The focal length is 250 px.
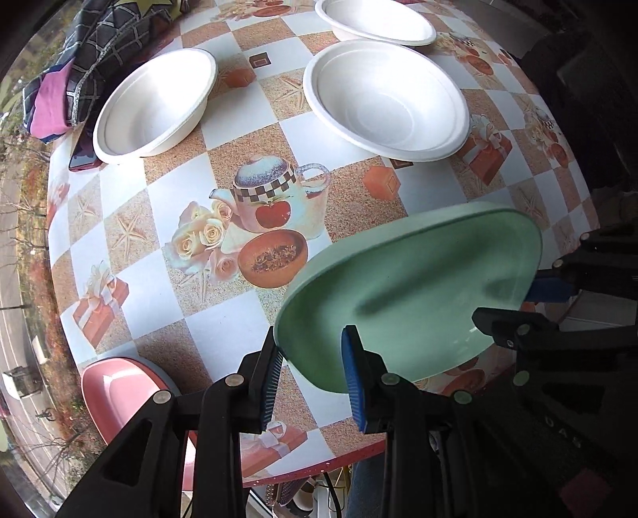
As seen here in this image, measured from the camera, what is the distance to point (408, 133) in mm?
221

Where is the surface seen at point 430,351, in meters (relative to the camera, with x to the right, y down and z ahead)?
(0.081, 0.056, 0.152)

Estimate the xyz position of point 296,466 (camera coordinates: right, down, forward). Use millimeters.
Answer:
(-20, 221, 214)

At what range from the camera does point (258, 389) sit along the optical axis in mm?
75

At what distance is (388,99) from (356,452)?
0.397m

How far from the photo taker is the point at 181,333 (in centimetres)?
21.4

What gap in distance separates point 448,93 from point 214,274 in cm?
31.8

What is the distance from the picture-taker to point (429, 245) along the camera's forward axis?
11.4cm

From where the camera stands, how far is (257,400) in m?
0.071

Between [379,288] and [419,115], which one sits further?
[419,115]

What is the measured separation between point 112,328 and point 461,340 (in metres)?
0.347

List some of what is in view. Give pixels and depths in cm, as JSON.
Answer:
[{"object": "white paper bowls", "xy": [387, 99], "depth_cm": 22.1}, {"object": "checkered-cloth counter", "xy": [254, 95], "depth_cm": 21.9}, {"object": "pale green square plastic plate", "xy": [414, 294], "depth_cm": 13.1}]

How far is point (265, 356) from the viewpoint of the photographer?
9.5 cm

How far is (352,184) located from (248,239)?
4.30 inches

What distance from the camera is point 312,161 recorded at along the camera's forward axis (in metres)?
0.219

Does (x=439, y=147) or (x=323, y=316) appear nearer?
(x=323, y=316)

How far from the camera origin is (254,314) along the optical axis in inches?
8.52
